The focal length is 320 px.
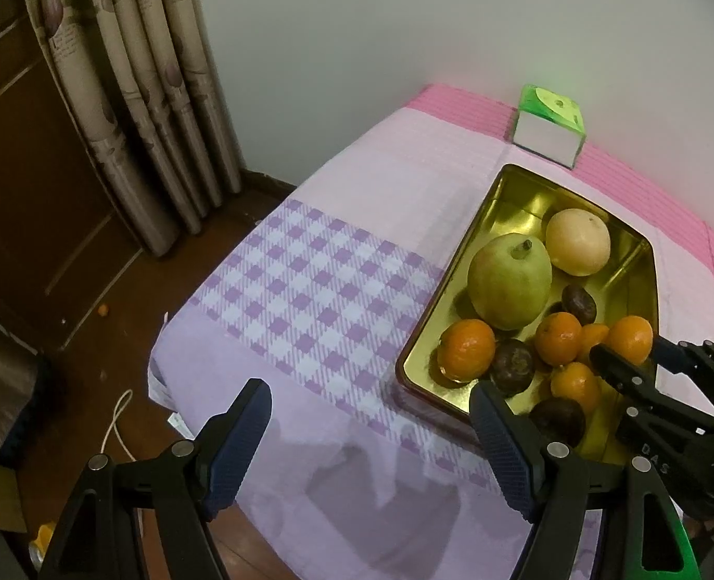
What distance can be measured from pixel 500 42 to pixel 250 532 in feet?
3.451

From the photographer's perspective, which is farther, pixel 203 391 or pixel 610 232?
pixel 610 232

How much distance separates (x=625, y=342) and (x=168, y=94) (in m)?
1.023

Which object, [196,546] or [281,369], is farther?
[281,369]

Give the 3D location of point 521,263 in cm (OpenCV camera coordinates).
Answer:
(10.2, -1.7, 18.2)

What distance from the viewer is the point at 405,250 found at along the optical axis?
0.267 m

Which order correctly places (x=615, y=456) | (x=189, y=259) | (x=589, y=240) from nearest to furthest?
(x=615, y=456)
(x=589, y=240)
(x=189, y=259)

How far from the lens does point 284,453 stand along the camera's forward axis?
183mm

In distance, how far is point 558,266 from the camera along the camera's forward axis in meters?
0.245

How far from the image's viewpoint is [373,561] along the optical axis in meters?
0.143

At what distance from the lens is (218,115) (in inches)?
31.93

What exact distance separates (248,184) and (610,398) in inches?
46.22

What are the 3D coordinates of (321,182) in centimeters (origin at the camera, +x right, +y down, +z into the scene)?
(-3.7, -11.2, 31.8)

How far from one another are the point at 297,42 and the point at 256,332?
65.4 cm

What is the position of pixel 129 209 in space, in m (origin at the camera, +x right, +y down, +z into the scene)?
(-0.660, -0.236, 0.738)

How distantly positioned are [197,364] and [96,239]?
0.971 metres

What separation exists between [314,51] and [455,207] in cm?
53.3

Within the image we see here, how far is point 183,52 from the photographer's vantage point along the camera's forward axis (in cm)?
59.8

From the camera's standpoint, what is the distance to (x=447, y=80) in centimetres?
46.3

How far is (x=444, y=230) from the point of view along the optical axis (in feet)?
0.916

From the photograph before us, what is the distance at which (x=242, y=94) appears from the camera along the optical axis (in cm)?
75.2

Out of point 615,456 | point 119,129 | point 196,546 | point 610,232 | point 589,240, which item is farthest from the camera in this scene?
point 119,129

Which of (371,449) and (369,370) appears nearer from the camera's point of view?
(371,449)
